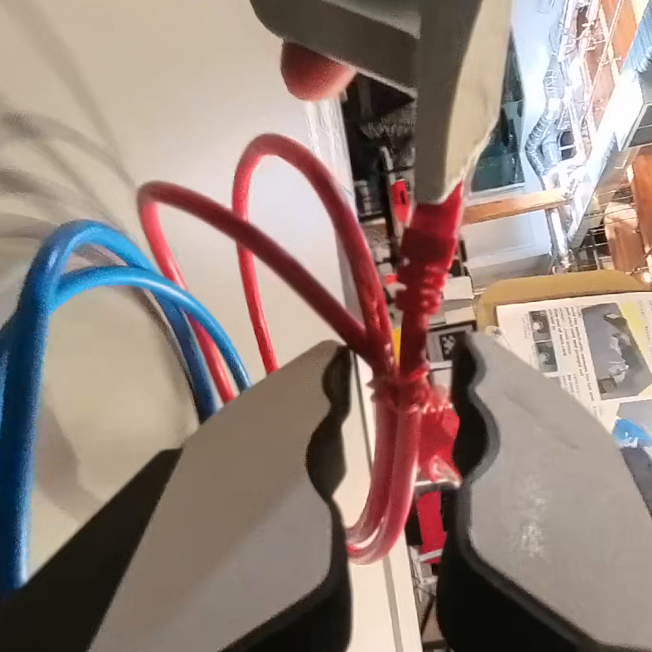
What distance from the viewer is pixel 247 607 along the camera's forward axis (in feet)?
0.22

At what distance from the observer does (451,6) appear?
0.10 m

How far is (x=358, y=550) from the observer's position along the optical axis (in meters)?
0.15

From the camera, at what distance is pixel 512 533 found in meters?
0.07

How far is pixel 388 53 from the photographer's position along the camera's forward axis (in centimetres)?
14.5

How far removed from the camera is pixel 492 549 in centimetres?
7.1

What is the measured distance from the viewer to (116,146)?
23.6 centimetres

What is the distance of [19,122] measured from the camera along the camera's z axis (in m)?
0.19

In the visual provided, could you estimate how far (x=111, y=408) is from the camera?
0.19m
